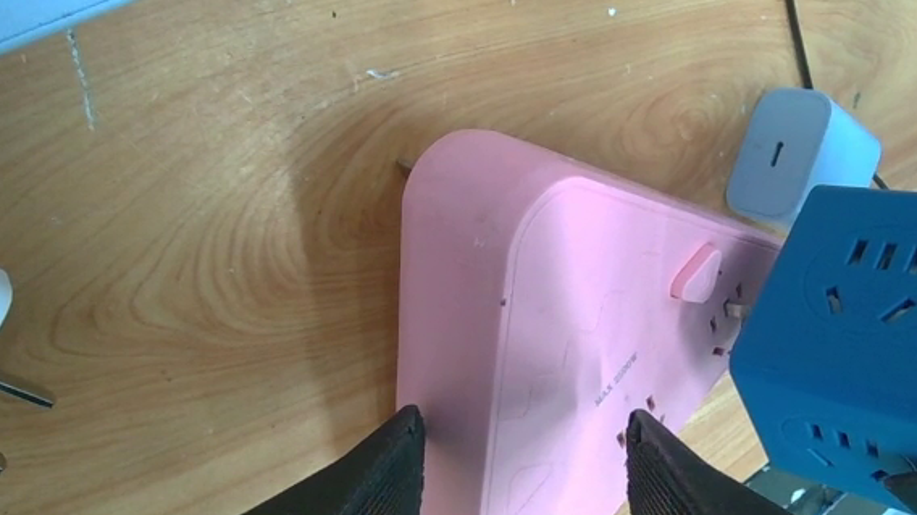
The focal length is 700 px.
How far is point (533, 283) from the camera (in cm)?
12.7
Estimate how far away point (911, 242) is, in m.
0.153
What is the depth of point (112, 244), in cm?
12.5
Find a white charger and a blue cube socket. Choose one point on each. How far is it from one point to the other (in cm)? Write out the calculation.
White charger: pixel (809, 149), depth ≈ 21.3 cm
Blue cube socket: pixel (903, 351), depth ≈ 14.3 cm
Offset across the image ≈ 6.0 cm
Depth offset = 21.3 - 14.3 = 7.0 cm
Straight-line distance = √(offset across the image² + depth offset²) = √(6.0² + 7.0²) = 9.2 cm
